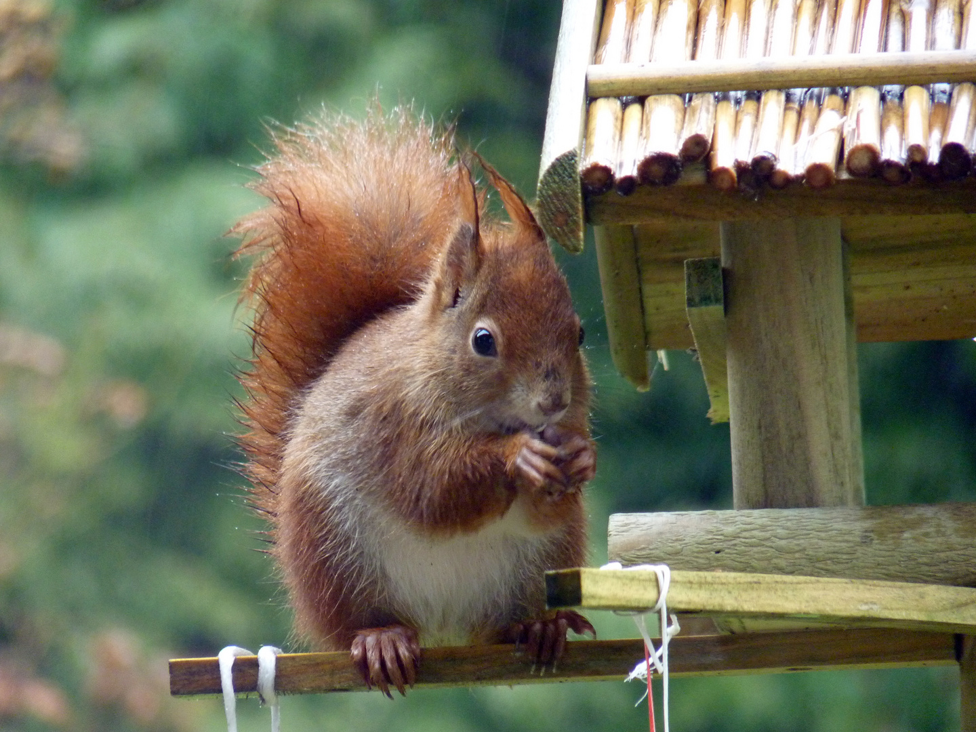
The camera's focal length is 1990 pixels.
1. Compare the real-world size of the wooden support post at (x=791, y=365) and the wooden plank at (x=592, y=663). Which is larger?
the wooden plank
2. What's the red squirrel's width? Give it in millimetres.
135mm
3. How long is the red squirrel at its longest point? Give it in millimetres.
209mm
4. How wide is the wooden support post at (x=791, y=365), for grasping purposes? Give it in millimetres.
45mm
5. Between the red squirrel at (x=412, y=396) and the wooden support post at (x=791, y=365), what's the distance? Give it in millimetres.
150mm
